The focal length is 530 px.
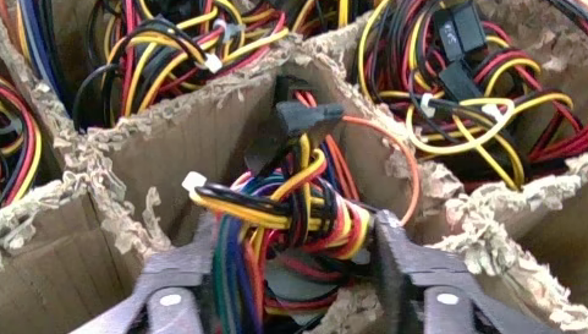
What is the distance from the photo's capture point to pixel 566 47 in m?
0.226

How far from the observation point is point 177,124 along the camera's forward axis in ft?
0.621

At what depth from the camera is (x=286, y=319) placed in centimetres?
16.4

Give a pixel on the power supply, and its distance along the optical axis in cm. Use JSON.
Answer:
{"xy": [291, 217], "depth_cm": 13.1}

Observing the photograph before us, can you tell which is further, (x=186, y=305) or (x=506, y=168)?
(x=506, y=168)

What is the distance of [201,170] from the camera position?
0.687ft

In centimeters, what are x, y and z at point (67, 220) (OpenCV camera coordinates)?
(-7.3, 1.7, 16.7)

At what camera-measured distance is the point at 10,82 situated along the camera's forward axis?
0.648 feet

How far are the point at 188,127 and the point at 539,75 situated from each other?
0.146 metres

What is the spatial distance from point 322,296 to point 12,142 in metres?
0.129

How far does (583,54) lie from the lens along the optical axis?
0.222m

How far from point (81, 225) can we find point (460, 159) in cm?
13.7

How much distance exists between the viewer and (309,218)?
13.2 cm

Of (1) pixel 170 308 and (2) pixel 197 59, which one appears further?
(2) pixel 197 59

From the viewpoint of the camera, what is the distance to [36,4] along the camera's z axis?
17.2 cm

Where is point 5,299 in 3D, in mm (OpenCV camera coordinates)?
(-98, 44, 171)
